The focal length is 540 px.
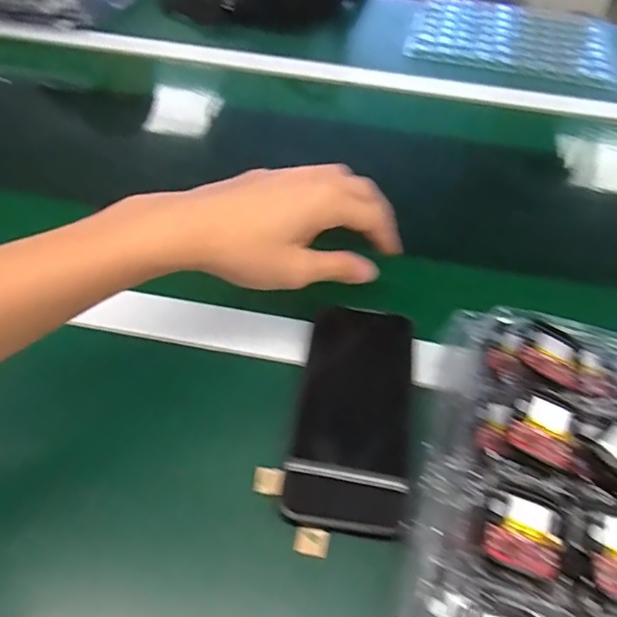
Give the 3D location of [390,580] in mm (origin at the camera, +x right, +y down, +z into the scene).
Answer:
(45, 148, 293)

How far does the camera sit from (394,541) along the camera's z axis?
0.996 feet

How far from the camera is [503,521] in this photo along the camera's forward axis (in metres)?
0.257

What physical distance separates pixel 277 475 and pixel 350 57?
29.65 inches

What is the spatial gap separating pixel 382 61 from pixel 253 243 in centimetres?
68.9

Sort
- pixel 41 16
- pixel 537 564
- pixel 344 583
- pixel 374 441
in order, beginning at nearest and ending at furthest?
pixel 537 564 → pixel 344 583 → pixel 374 441 → pixel 41 16

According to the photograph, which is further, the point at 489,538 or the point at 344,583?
the point at 344,583

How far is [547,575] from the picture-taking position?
0.790ft

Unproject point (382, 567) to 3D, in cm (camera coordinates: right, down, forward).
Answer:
(4.1, 14.4, 30.0)

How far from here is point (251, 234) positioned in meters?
0.313

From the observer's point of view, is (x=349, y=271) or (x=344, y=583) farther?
(x=349, y=271)

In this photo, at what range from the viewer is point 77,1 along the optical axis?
742 mm

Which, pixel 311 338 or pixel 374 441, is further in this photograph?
pixel 311 338

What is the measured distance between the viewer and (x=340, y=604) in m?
0.301

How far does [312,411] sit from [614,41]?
162.2 centimetres

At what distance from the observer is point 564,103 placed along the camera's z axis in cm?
69.5

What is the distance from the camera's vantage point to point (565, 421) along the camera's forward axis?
0.955 feet

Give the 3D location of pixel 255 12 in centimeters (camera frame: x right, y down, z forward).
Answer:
(-8.0, -44.8, 80.1)

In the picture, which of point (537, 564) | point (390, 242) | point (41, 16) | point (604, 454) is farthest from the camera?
point (41, 16)

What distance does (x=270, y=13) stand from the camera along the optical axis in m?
0.815

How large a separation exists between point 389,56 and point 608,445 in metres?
0.768

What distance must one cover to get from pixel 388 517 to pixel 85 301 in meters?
0.209

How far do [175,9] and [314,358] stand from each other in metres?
0.675
